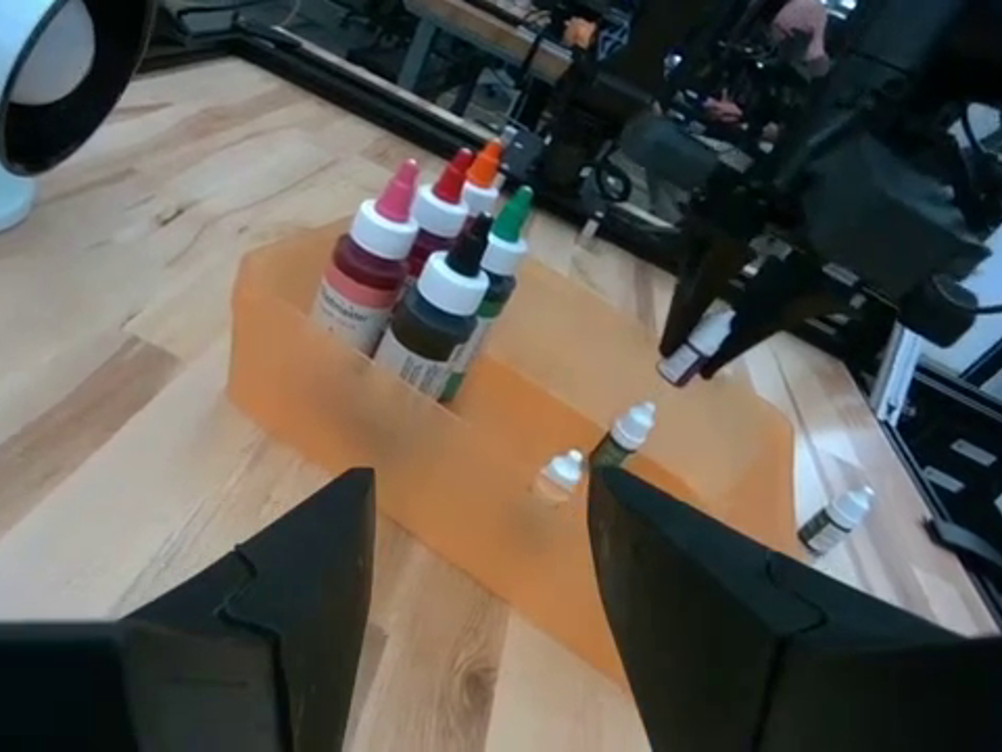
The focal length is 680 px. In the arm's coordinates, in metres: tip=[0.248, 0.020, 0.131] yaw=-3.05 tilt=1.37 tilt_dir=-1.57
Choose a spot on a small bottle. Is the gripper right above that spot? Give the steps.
Small bottle: at (623, 439)
Where the gripper would land: below the image
Error right in the image ≈ 0.147 m
Error up in the image ≈ 0.212 m
Image right, in the arm's axes = (cos(yaw), sin(yaw)) = (cos(-3.05), sin(-3.05)) = (-0.996, -0.091)
Image up, in the arm's axes = (-sin(yaw), cos(yaw)) = (0.091, -0.996)
Move = error right · image right + error up · image up = 0.147 · (-0.996, -0.091) + 0.212 · (0.091, -0.996) = (-0.127, -0.225) m
Target = tip + move = (0.248, 0.020) + (-0.127, -0.225) = (0.121, -0.205) m
Length of the move = √((-0.127)² + (-0.225)²) = 0.258 m
Lined up (within 0.02 m)? 0.258 ≥ 0.02, so no
